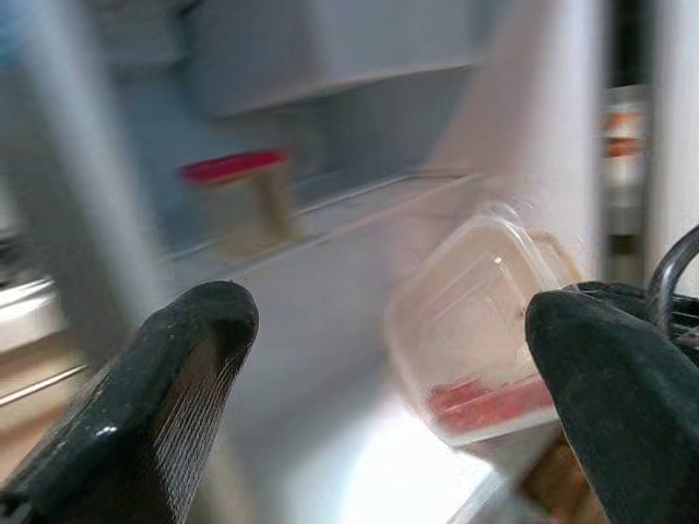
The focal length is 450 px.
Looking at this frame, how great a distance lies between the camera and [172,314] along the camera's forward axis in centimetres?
7.6

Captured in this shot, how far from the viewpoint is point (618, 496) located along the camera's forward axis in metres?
0.07

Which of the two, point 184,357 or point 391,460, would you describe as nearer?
point 184,357

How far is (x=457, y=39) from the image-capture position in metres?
0.37

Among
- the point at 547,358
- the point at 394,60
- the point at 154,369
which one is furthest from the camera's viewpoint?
the point at 394,60

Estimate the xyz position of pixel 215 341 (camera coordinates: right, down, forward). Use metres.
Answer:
(-0.024, 0.014, 0.078)

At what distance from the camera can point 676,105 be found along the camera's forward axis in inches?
11.53

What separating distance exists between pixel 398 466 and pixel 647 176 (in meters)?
0.28

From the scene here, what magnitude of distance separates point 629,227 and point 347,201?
24.4 centimetres

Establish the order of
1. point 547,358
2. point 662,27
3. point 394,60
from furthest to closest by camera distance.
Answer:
point 394,60 → point 662,27 → point 547,358

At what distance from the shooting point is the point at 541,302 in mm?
96

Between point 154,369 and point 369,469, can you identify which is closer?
point 154,369

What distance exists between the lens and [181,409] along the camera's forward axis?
0.07 m

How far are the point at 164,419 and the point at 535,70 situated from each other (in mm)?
378

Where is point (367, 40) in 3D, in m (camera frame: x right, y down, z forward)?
(0.010, -0.162, 0.327)

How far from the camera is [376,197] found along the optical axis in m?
0.46

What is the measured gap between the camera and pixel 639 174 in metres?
0.32

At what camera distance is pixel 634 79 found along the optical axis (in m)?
0.31

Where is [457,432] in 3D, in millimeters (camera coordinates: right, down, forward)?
(78, 130, 339)

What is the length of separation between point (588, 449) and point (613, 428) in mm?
11

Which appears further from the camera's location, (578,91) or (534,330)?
(578,91)

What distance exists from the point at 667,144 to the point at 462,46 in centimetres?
17.4

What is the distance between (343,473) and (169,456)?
30.0 cm
